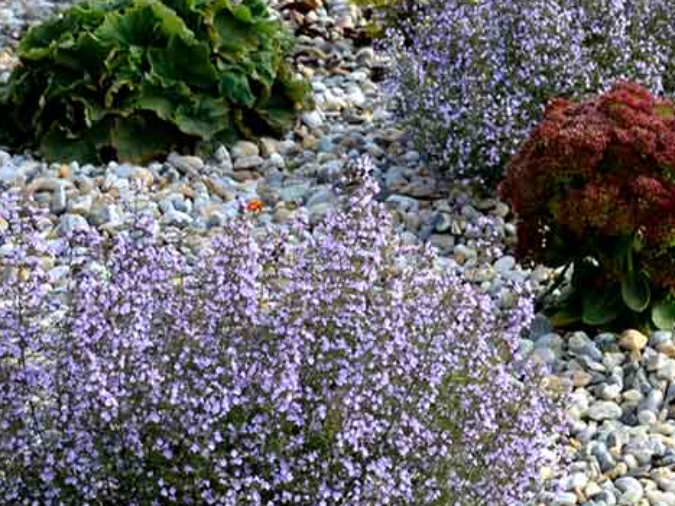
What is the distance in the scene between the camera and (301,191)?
585 centimetres

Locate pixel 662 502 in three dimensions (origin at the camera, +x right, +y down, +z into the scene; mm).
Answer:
(779, 599, 4467)

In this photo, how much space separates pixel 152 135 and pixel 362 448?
8.23 feet

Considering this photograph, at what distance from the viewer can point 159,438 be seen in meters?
3.81

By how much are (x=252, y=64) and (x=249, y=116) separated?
0.17m

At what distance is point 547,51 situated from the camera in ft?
19.1

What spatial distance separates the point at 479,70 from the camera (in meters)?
5.81

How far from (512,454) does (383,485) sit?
370 millimetres

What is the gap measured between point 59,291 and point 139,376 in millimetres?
836

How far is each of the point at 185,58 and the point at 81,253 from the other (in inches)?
45.8

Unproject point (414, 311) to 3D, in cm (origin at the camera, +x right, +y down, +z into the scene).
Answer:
(17, 13, 411)

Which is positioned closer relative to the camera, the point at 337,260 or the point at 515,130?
the point at 337,260

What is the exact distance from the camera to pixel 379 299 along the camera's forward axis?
416 centimetres

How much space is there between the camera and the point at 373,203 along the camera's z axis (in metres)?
4.97

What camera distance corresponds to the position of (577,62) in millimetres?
5736

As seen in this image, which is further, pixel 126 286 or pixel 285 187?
pixel 285 187

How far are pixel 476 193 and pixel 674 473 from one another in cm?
151

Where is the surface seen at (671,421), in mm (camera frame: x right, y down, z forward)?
(861, 435, 4812)

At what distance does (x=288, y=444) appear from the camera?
3786 millimetres

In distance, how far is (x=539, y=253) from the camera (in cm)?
510

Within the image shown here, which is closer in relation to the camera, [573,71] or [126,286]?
[126,286]
